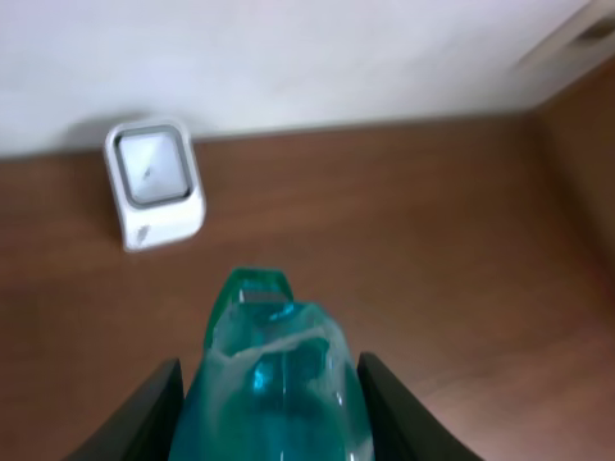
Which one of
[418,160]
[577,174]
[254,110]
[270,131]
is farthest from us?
[577,174]

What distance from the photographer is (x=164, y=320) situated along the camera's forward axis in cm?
46.4

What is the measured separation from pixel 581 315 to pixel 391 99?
0.503m

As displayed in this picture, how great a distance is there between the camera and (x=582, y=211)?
887 mm

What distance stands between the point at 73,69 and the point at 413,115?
0.574m

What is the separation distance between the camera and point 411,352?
585mm

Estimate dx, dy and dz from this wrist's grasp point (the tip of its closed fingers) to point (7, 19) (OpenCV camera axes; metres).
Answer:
(-0.231, -0.202, 0.216)

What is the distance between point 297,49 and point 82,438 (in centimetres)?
47.4

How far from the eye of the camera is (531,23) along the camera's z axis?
2.040 feet

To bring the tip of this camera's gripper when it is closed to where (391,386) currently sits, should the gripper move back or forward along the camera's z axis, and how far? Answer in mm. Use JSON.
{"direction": "back", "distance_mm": 17}

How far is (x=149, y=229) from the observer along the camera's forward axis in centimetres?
44.3

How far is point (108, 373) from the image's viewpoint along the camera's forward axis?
42.0 centimetres

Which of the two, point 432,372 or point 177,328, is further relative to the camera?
point 432,372

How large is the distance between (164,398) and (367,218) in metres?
0.582

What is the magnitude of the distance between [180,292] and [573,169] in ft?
2.744

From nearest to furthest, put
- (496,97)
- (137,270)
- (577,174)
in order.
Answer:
1. (137,270)
2. (496,97)
3. (577,174)

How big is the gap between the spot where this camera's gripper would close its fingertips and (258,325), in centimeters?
1.2

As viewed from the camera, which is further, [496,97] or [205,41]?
[496,97]

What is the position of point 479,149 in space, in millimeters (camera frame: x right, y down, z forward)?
(331, -157, 831)

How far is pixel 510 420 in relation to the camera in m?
0.612

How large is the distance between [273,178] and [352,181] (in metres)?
0.135

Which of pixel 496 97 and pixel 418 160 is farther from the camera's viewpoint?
pixel 496 97

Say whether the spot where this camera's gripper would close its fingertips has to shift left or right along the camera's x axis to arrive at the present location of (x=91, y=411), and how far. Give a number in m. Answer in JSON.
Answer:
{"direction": "left", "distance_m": 0.209}

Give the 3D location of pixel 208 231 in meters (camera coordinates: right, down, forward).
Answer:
(-0.128, 0.001, 0.528)

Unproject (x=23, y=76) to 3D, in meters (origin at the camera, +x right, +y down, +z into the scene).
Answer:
(-0.265, -0.144, 0.365)

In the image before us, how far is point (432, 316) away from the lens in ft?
2.050

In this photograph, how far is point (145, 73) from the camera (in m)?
0.424
